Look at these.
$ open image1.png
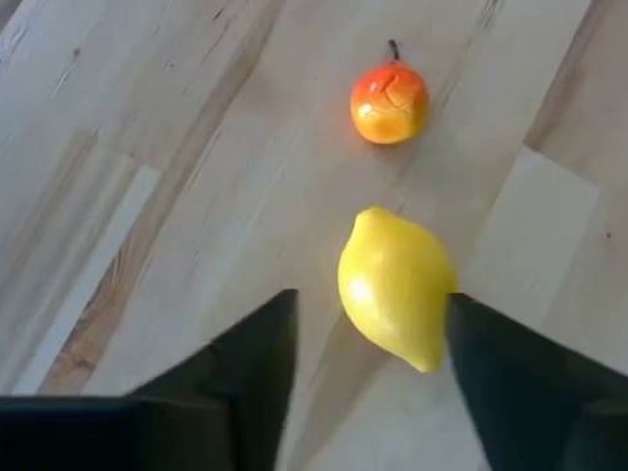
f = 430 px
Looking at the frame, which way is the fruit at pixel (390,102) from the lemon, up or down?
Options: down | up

up

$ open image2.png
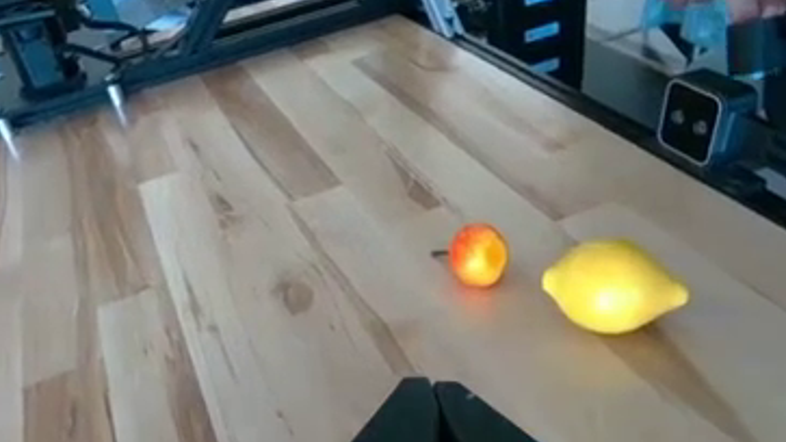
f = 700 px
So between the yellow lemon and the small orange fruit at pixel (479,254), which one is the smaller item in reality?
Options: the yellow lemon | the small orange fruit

the small orange fruit

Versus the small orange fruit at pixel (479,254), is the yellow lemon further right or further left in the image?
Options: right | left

right

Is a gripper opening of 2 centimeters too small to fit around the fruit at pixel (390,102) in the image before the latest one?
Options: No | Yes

Yes

